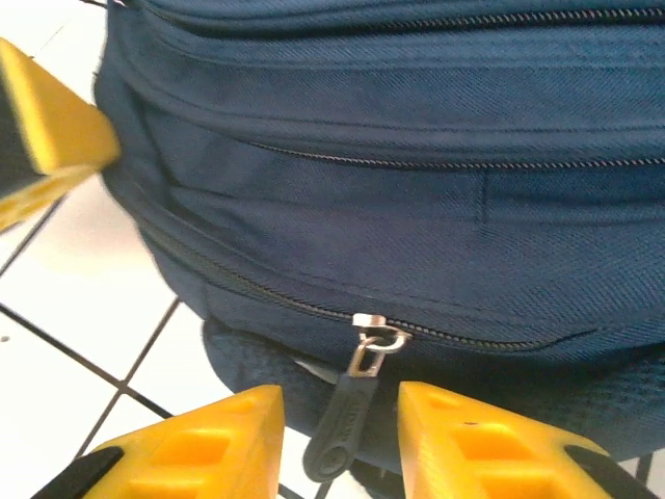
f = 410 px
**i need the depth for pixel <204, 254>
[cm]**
Somewhere near 11.6cm.

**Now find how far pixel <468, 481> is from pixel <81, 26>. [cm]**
That's roughly 35.6cm.

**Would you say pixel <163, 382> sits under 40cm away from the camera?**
yes

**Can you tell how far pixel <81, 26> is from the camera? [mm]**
I'd estimate 285mm.

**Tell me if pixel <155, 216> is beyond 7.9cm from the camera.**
yes

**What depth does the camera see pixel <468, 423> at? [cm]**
It's roughly 7.0cm from the lens.

